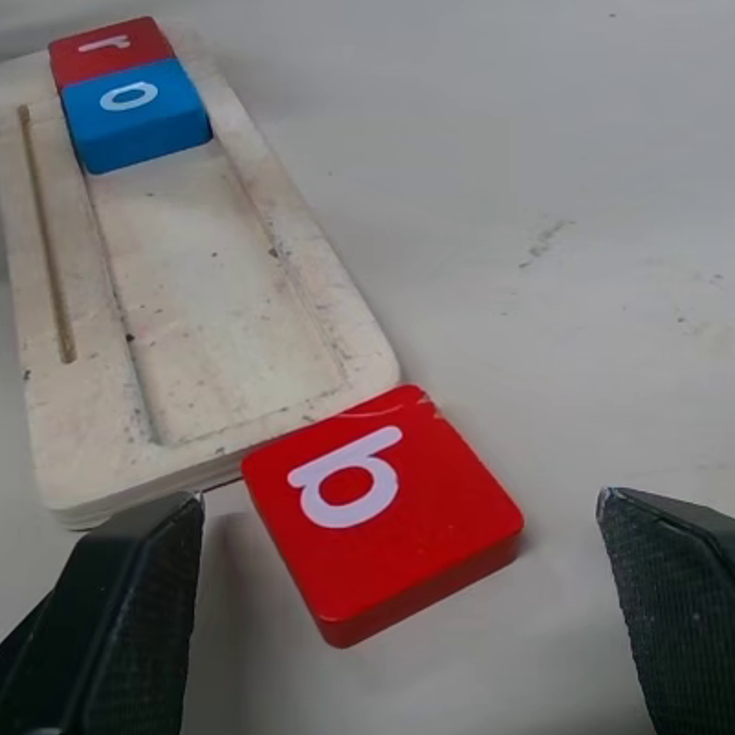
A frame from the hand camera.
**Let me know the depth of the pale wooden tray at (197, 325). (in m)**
Roughly 0.134 metres.

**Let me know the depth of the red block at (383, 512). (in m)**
Roughly 0.099 metres.

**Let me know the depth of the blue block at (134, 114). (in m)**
Roughly 0.170 metres.

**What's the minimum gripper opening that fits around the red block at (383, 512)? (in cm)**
3.1 centimetres wide.

